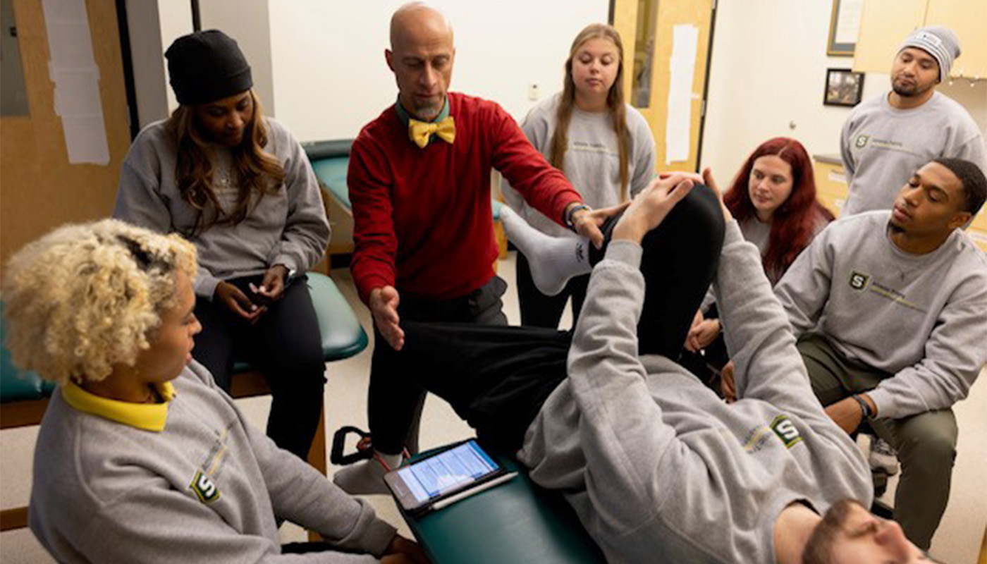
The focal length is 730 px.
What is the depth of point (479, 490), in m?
1.211
